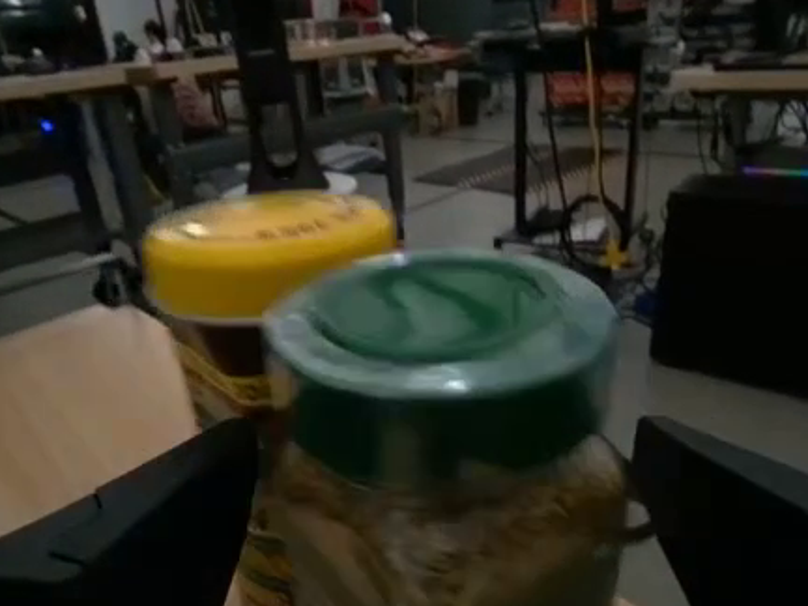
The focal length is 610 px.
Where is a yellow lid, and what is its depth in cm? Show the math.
Position in the image: (238, 251)
Edges: (147, 273), (393, 235)
Size in pixels = √((393 - 147)² + (273 - 235)²) = 249 px
True size ≈ 4.9 cm
Distance = focal length × true size / size in pixels = 610 × 4.9 / 249 = 12.0 cm
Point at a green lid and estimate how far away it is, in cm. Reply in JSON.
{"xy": [487, 391], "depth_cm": 7.5}
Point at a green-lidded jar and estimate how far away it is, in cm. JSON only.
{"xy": [449, 487], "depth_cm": 7.9}
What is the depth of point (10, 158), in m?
2.398
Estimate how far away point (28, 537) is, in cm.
6.4
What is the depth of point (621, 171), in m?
2.776
